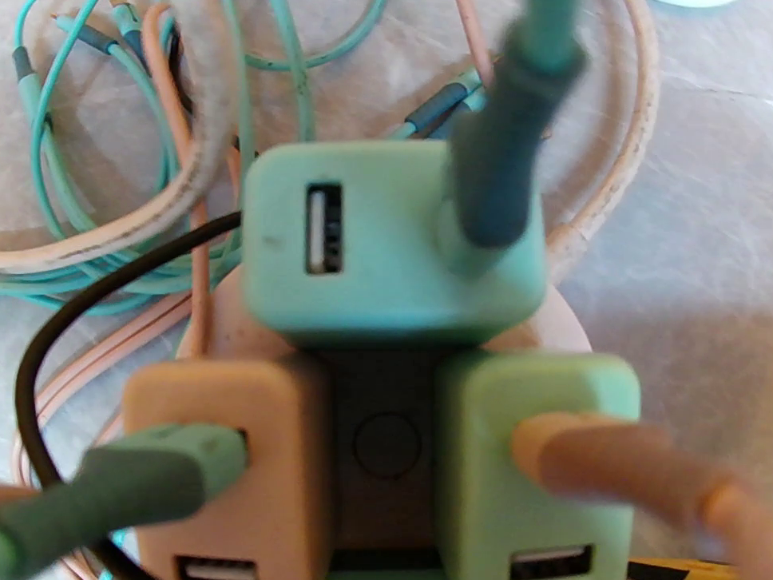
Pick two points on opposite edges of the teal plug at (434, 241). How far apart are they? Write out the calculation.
True span ≈ 4.0 cm
Edges: (243, 241), (543, 241)
Apparent span = 543 - 243 = 300 px
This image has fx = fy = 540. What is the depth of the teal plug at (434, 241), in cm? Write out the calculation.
Distance from the camera = focal length · true span / apparent span = 540 · 4.0 / 300 = 7.2 cm
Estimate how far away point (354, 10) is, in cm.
14.0
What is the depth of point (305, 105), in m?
0.140
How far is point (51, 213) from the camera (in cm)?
13.9
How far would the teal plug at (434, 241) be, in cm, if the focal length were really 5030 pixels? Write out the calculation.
Distance from the camera = focal length · true span / apparent span = 5030 · 4.0 / 300 = 67.1 cm
